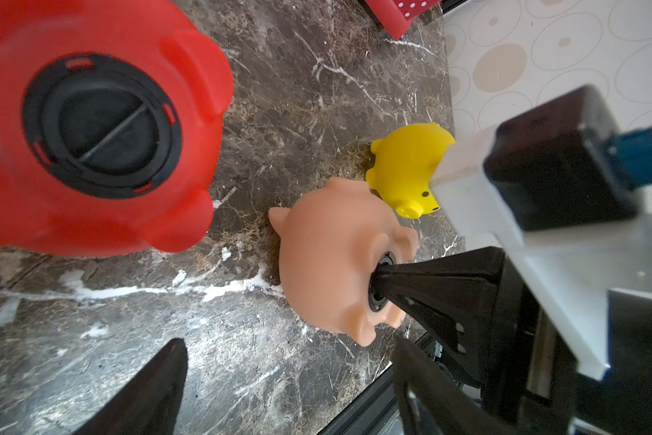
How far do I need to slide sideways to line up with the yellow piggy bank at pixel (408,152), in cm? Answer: Maybe 14.7 cm right.
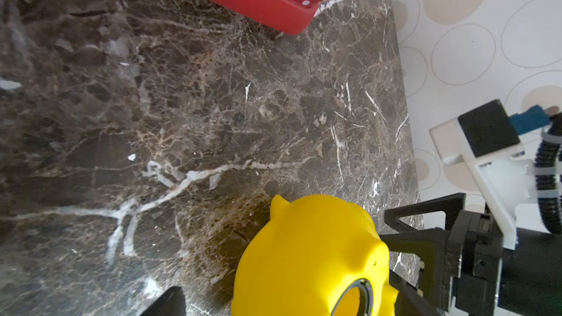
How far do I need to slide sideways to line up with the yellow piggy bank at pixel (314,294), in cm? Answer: Maybe 1.3 cm right.
